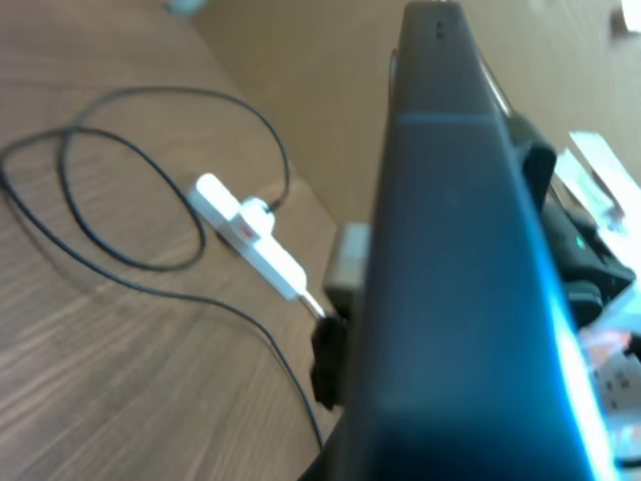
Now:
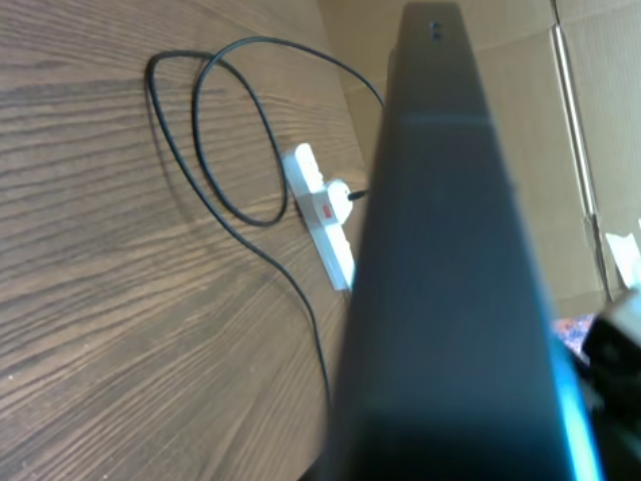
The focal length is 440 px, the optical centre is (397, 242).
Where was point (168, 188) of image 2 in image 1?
[53, 270]
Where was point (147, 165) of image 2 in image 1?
[21, 257]
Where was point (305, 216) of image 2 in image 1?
[231, 243]
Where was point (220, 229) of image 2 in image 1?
[127, 288]
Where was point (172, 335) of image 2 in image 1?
[96, 403]
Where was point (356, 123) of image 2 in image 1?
[275, 133]
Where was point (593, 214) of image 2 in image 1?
hidden
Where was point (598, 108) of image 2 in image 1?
[495, 41]
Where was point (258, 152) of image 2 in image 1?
[156, 200]
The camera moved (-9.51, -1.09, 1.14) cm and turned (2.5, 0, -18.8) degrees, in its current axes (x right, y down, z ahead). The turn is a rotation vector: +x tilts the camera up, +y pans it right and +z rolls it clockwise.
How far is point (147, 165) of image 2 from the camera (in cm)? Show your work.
Match in image 1: (21, 257)
Lens distortion: too large to triangulate
Depth ≈ 32.6 cm
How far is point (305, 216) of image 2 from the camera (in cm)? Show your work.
Match in image 1: (231, 243)
Lens distortion: small
Without the rotation = (231, 243) rotated by (-2.5, 0, 18.8) degrees = (237, 208)
Shift in x = 237 - 305 = -68 px
Pixels from centre = 237 - 397 = -160 px
Depth = (focal length × move right - pixels from centre × move ahead) / shift = (440 × (-9.51) - (-160) × 1.14) / (-68) = (-4184.4 - (-182.4)) / (-68) = -4002 / (-68) = 58.9 cm
